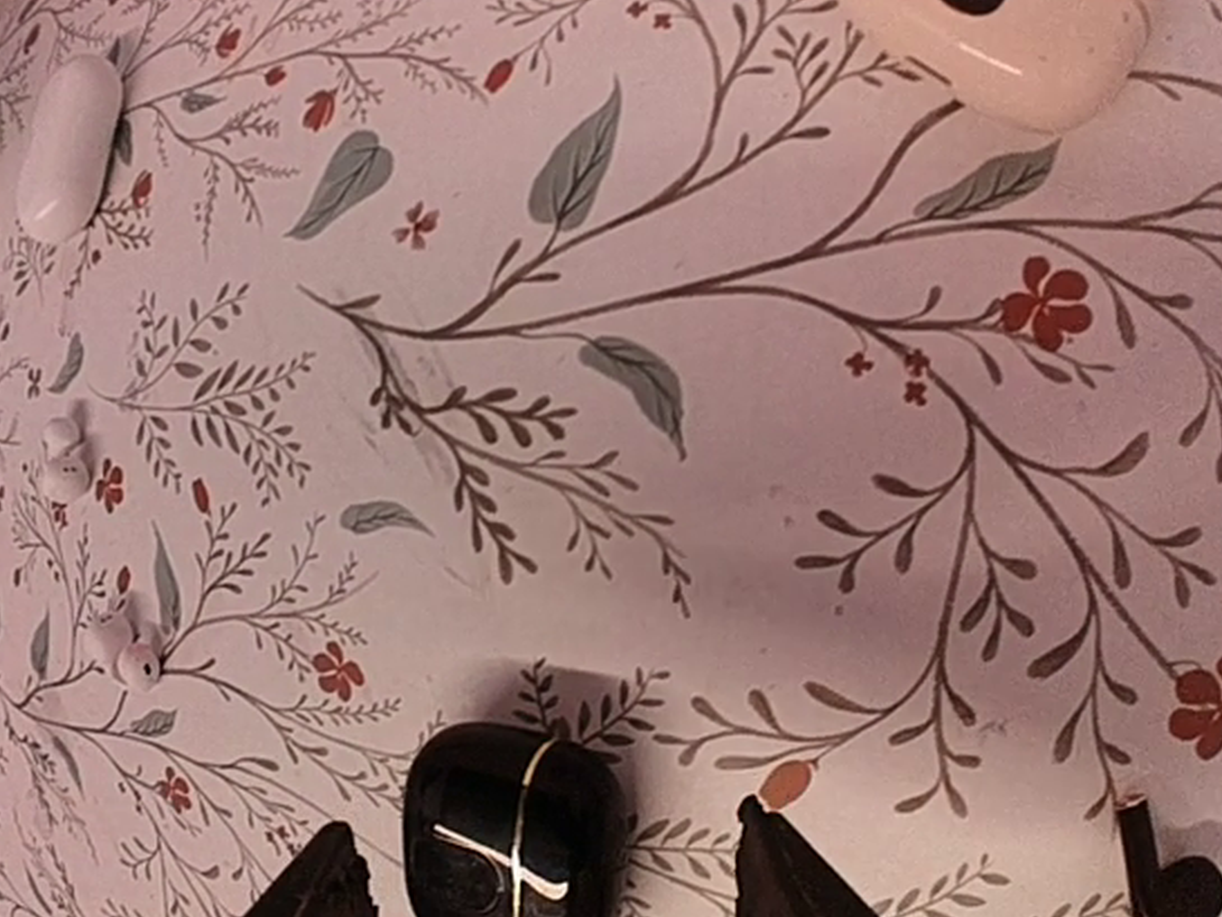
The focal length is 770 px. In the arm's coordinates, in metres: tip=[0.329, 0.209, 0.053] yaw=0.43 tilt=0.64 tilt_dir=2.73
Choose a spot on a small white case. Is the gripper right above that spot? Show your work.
Small white case: pixel (1039, 48)
Going straight down, the gripper lands at: (660, 748)
Offset right in the image ≈ 0.072 m
Offset up in the image ≈ 0.111 m
Image right, in the arm's axes = (cos(yaw), sin(yaw)) = (cos(0.43), sin(0.43)) = (0.909, 0.417)
Image up, in the arm's axes = (-sin(yaw), cos(yaw)) = (-0.417, 0.909)
Move = offset right × image right + offset up × image up = 0.072 × (0.909, 0.417) + 0.111 × (-0.417, 0.909) = (0.019, 0.131) m
New position = tip + move = (0.329, 0.209) + (0.019, 0.131) = (0.348, 0.340) m
Distance to move = √(0.019² + 0.131²) = 0.132 m
Lined up (within 0.02 m)? 0.132 ≥ 0.02, so no
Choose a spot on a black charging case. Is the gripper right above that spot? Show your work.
Black charging case: pixel (516, 832)
Going straight down, the gripper lands at: (660, 748)
Offset right in the image ≈ -0.019 m
Offset up in the image ≈ -0.011 m
Image right, in the arm's axes = (cos(yaw), sin(yaw)) = (cos(0.43), sin(0.43)) = (0.909, 0.417)
Image up, in the arm's axes = (-sin(yaw), cos(yaw)) = (-0.417, 0.909)
Move = offset right × image right + offset up × image up = -0.019 × (0.909, 0.417) + (-0.011) × (-0.417, 0.909) = (-0.013, -0.018) m
New position = tip + move = (0.329, 0.209) + (-0.013, -0.018) = (0.316, 0.191) m
Distance to move = √((-0.013)² + (-0.018)²) = 0.022 m
Lined up (within 0.02 m)? 0.022 ≥ 0.02, so no
